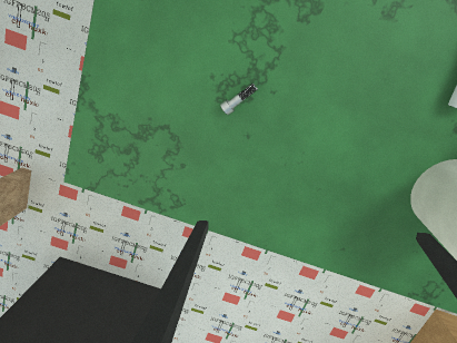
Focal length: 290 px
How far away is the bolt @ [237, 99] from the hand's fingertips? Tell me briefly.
Right now, the bolt @ [237, 99] is 12.7cm from the gripper tips.
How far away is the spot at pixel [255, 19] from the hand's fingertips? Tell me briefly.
Right now, the spot at pixel [255, 19] is 16.4cm from the gripper tips.
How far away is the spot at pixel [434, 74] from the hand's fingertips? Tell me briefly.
Right now, the spot at pixel [434, 74] is 17.7cm from the gripper tips.
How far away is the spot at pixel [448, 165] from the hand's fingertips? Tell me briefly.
Right now, the spot at pixel [448, 165] is 17.4cm from the gripper tips.
